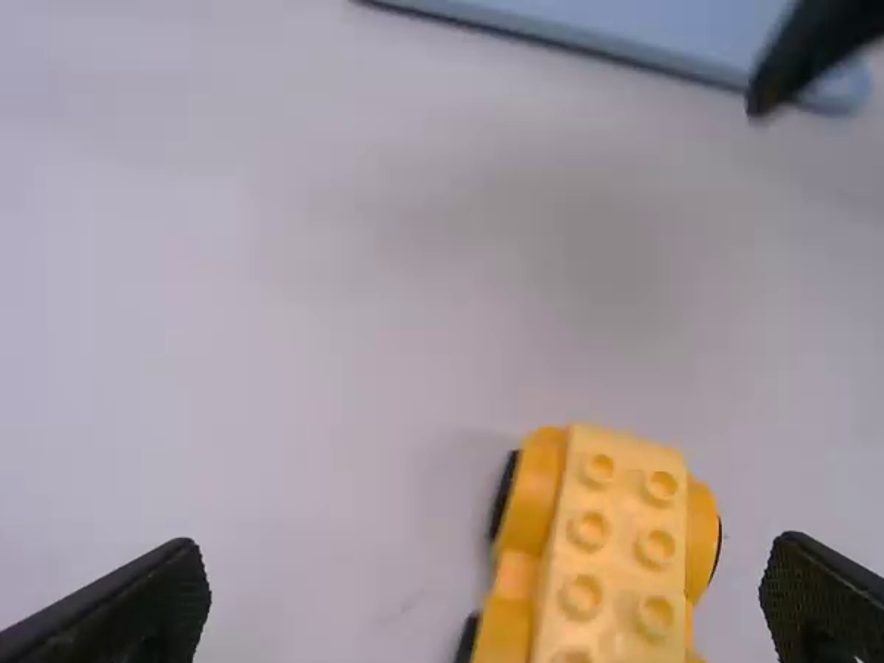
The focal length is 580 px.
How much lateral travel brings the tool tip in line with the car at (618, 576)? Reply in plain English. Measured left/right from the fingertips, the car at (618, 576) sits 3 centimeters to the right.
